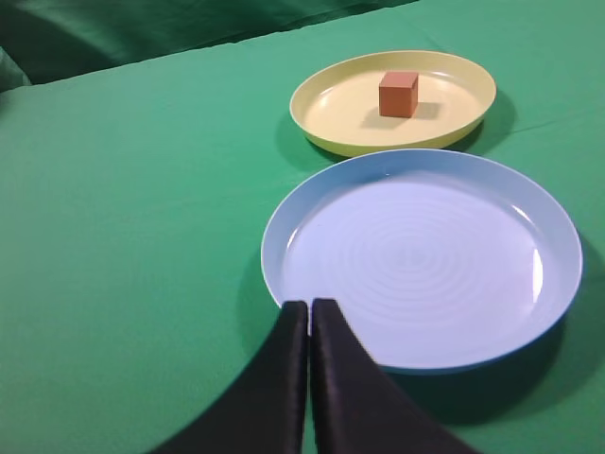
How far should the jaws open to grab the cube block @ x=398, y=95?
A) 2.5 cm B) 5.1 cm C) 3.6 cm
C
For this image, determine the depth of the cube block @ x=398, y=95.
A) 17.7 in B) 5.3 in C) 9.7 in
A
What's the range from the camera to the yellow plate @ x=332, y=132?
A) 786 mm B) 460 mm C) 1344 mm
B
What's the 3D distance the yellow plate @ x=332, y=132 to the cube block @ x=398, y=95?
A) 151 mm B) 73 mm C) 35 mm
B
